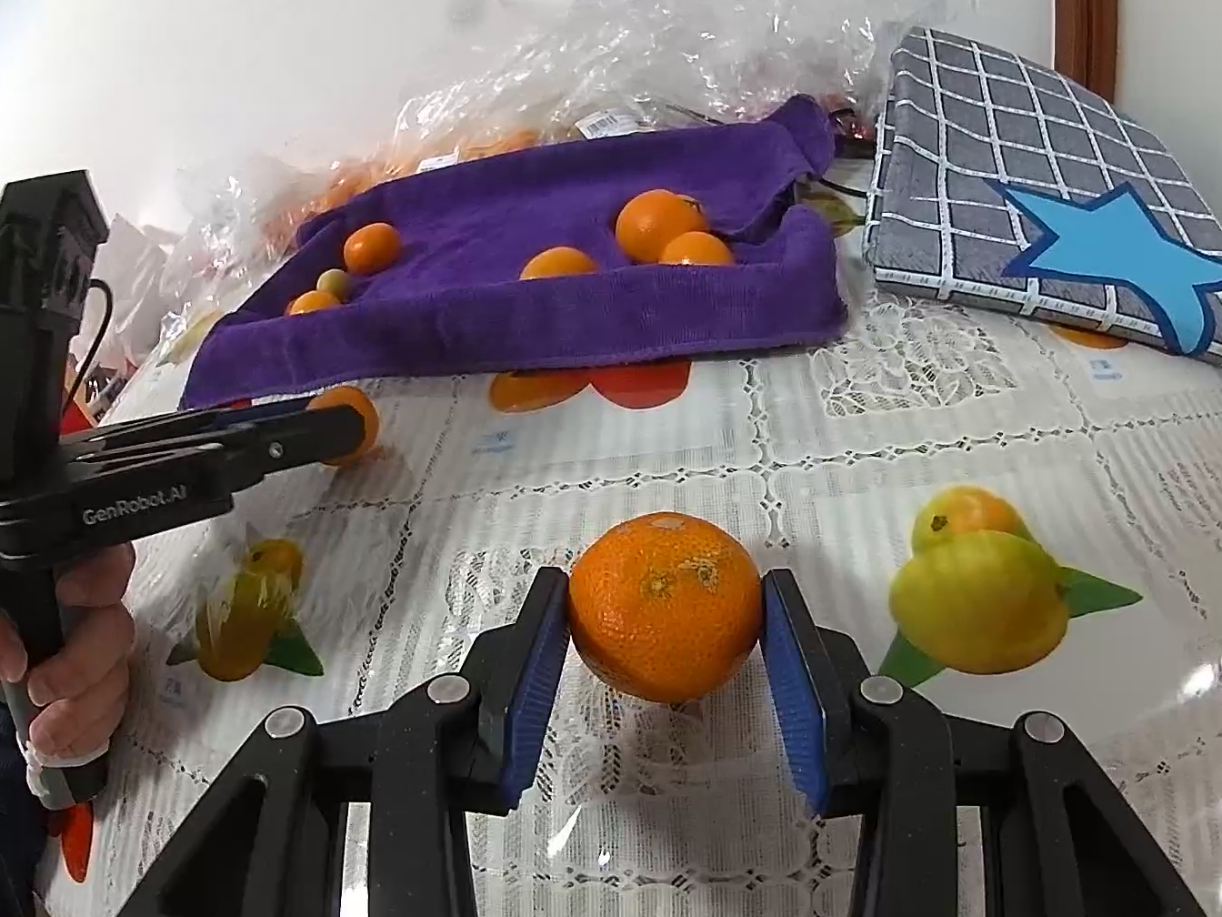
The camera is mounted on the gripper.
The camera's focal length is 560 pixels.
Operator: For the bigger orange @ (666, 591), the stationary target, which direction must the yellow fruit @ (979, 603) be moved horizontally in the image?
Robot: left
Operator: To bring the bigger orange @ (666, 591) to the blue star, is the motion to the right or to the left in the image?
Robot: right
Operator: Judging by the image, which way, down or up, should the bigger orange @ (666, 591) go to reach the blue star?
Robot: up
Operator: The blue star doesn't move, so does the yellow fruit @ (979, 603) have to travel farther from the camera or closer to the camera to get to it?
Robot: farther
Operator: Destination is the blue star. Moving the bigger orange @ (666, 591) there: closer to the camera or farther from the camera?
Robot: farther
